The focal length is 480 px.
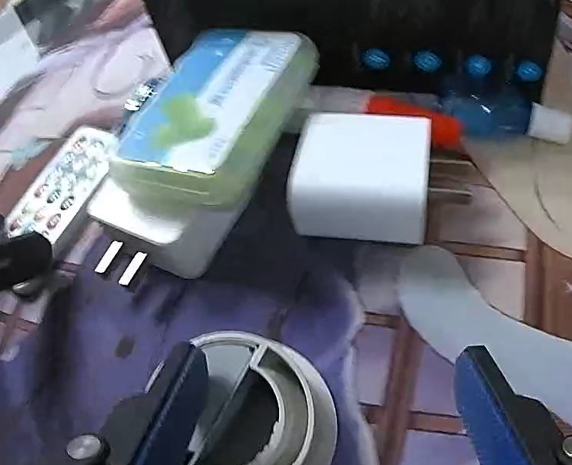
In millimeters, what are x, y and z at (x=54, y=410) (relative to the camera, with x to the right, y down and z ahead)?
(-83, 62, 145)

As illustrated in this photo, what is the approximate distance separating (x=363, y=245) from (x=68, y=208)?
122 mm

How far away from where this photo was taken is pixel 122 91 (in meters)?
0.242

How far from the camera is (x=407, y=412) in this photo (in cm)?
12.4

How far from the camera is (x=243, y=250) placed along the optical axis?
0.166 metres

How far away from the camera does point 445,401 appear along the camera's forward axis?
0.123 m

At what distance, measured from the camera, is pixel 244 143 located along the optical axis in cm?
14.2

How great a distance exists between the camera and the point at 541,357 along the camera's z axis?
0.122 meters

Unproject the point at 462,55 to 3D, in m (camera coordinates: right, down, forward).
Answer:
(0.069, -0.071, 0.169)

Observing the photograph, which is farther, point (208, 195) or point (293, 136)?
point (293, 136)

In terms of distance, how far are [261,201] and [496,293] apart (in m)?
0.090

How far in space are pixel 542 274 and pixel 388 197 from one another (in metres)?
0.058

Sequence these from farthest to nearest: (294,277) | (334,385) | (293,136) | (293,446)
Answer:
(293,136) > (294,277) > (334,385) > (293,446)

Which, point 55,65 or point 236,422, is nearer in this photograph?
point 236,422

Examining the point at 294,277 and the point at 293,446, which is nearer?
the point at 293,446

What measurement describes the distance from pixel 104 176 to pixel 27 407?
0.099 metres

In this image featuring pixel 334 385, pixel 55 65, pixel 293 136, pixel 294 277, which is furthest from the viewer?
pixel 55 65

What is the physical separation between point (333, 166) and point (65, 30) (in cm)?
29.1

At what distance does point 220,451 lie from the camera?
112 mm

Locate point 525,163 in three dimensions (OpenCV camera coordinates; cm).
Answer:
(9.0, -2.7, 16.2)

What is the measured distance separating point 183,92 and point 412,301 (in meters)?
0.105

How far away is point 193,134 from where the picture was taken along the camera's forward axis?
0.476 ft

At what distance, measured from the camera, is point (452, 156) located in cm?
17.0
